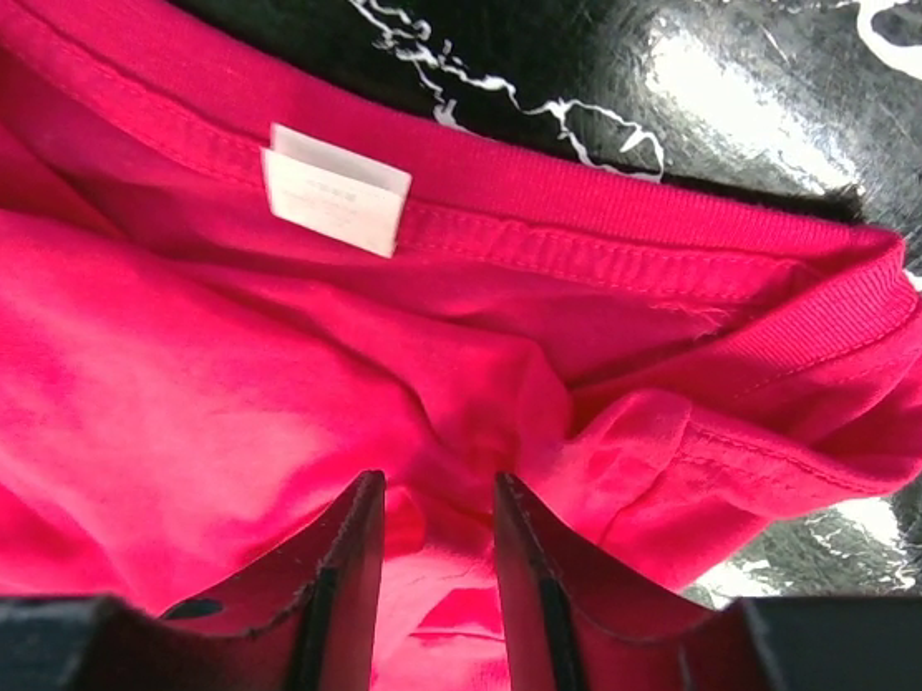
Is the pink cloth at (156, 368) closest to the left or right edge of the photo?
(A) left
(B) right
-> (A) left
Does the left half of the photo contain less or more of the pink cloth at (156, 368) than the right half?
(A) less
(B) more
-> (B) more
